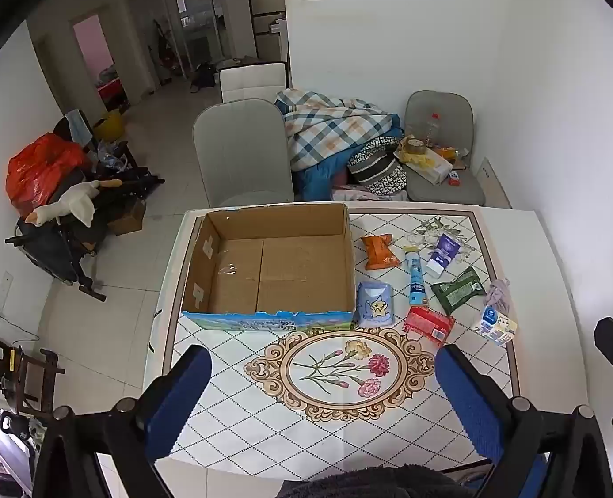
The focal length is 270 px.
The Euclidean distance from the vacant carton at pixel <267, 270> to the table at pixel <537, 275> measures 75.3 cm.
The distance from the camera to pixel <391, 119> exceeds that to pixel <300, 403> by 64.5 cm.
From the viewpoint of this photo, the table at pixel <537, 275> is 56.6 cm away.
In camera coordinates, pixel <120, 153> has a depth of 174.6 cm.
